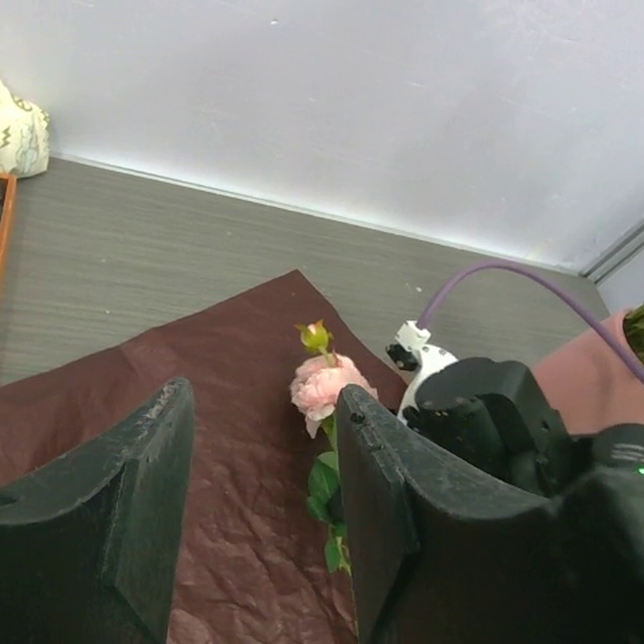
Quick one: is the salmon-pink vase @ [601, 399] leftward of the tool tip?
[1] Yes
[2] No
[2]

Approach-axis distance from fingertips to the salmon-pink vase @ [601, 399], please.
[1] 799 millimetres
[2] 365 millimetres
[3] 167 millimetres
[3]

